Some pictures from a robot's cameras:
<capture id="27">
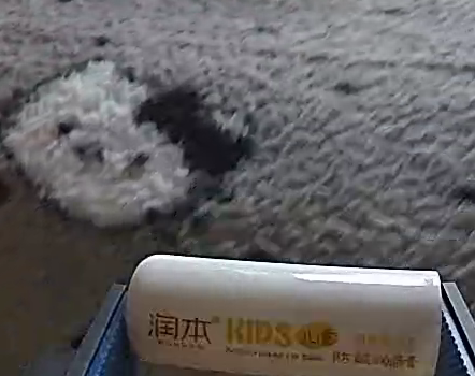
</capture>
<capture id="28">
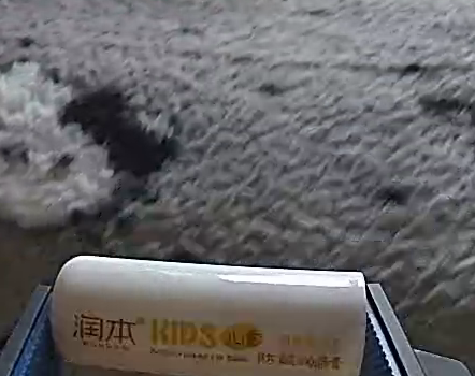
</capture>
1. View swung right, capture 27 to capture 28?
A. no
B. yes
B. yes
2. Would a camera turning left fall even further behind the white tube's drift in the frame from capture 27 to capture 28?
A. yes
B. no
B. no
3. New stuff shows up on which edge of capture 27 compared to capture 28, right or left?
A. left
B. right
A. left
